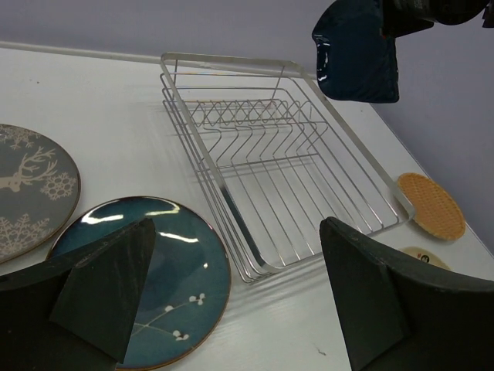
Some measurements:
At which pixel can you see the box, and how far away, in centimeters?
No box in view, so I can't say.
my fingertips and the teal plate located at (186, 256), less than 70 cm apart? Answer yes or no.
Yes
